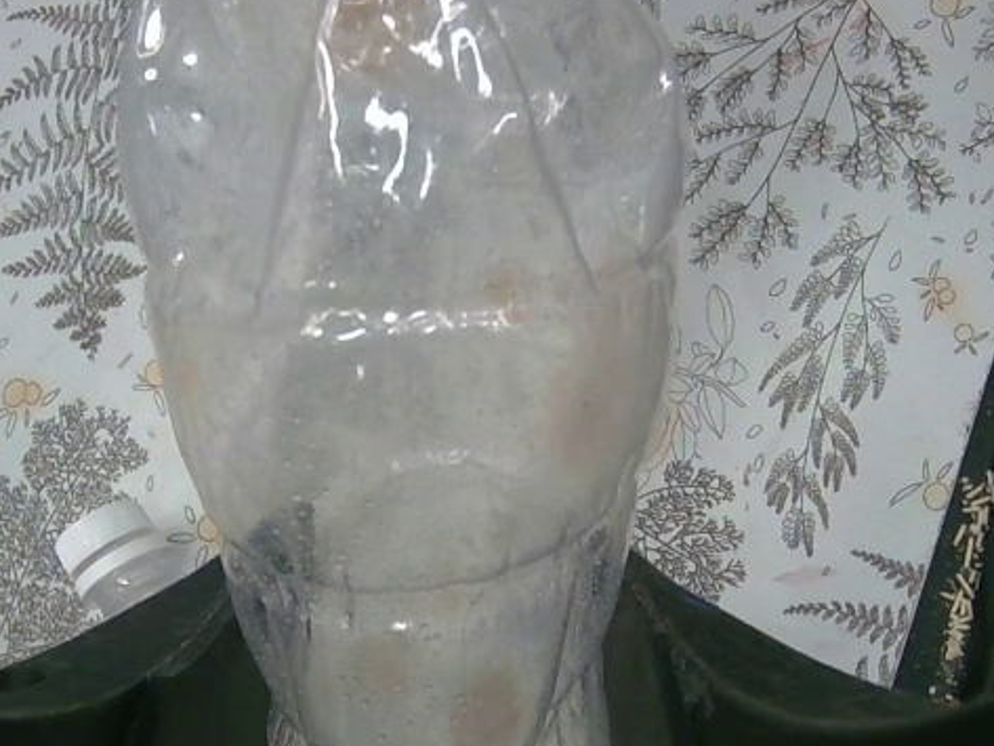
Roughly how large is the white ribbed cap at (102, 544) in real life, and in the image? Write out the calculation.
True span ≈ 2.8 cm
Endpoints: (66, 567), (146, 517)
Span in pixels = sqrt((146 - 66)^2 + (567 - 517)^2) = 94 px
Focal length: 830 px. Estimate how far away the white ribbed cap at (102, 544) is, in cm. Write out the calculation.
Distance from the camera = focal length * true span / span in pixels = 830 * 2.8 / 94 = 24.7 cm
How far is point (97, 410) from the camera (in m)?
0.307
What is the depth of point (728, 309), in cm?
26.9
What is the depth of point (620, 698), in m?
0.113
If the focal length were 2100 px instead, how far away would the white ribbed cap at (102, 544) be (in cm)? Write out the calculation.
Distance from the camera = focal length * true span / span in pixels = 2100 * 2.8 / 94 = 62.6 cm
